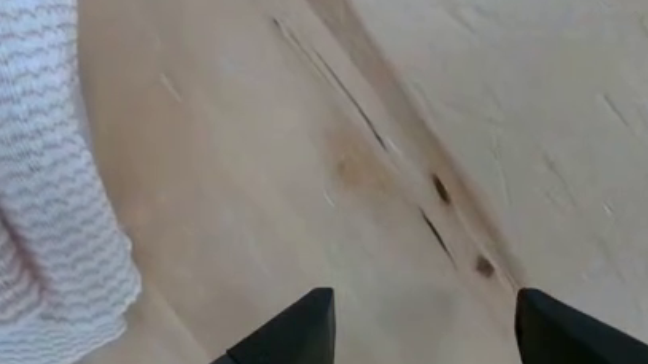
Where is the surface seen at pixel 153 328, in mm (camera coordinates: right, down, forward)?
(-53, 46, 164)

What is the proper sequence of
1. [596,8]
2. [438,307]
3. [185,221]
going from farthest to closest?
[185,221], [438,307], [596,8]

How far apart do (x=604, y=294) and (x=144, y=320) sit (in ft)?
0.44

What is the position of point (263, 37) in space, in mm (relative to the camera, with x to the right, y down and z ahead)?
(-14, -34, 127)

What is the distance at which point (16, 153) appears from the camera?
0.343 ft

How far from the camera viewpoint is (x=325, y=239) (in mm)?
134

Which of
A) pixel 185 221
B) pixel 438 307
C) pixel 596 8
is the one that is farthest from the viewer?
pixel 185 221

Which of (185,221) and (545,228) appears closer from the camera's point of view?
(545,228)

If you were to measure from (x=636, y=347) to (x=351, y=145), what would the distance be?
0.248 feet

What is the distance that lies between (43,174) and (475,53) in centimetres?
9.1

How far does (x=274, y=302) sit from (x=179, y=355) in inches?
1.64

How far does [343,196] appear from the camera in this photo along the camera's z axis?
12.9 cm

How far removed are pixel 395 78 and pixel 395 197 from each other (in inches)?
1.11

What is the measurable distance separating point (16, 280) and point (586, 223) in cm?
12.2

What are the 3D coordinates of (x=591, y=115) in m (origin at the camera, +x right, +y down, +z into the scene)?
(0.056, -0.014, 0.104)

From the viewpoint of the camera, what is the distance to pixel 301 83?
0.414 feet

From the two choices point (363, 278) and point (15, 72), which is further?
point (363, 278)

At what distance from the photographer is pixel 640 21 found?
0.10 metres

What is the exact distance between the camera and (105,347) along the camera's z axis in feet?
0.57

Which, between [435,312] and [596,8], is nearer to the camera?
[596,8]

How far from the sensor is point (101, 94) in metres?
0.15

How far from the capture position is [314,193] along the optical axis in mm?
132

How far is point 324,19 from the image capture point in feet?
0.40
